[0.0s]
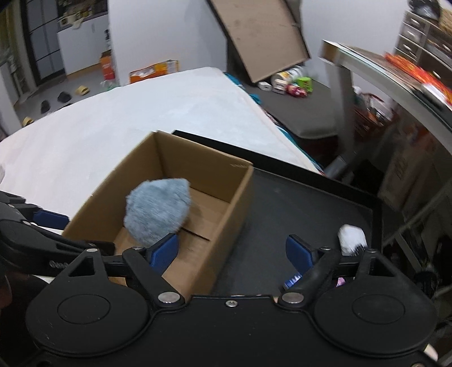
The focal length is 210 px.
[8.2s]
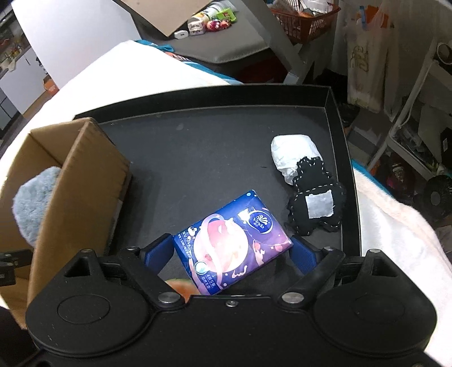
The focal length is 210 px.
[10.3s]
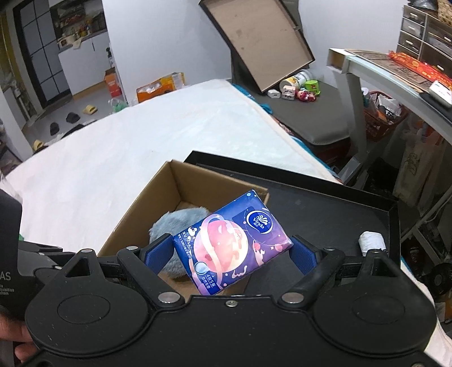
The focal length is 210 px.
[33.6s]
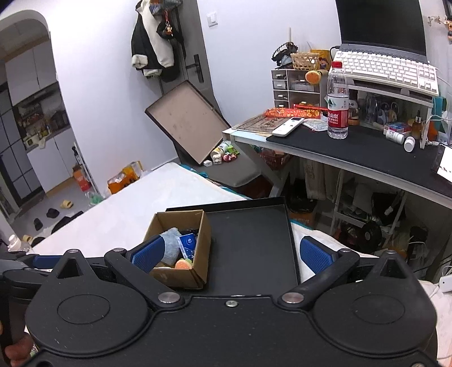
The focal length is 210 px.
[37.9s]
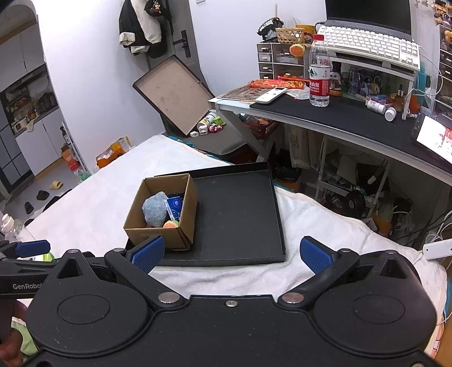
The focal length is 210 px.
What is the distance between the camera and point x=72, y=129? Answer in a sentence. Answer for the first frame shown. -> Looking through the camera, point x=72, y=129 is about 44.8 cm away.
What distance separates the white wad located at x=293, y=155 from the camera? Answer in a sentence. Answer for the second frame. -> The picture puts the white wad located at x=293, y=155 at a depth of 18.3 cm.
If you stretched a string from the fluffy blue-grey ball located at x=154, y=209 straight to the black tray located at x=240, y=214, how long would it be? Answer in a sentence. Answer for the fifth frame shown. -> The fluffy blue-grey ball located at x=154, y=209 and the black tray located at x=240, y=214 are 23.6 cm apart.
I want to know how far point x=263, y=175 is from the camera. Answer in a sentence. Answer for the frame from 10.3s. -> Point x=263, y=175 is at a depth of 38.4 cm.
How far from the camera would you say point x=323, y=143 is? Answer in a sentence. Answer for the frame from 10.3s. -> The distance between the lens and point x=323, y=143 is 50.4 cm.
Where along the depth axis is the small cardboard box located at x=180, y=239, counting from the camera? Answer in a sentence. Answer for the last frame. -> Looking through the camera, the small cardboard box located at x=180, y=239 is about 47.1 cm away.
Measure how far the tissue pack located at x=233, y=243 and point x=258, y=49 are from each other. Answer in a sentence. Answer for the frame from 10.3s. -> The estimated distance from point x=258, y=49 to the tissue pack located at x=233, y=243 is 74.8 cm.
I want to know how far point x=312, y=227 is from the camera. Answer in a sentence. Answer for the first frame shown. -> From the look of it, point x=312, y=227 is 30.9 cm from the camera.
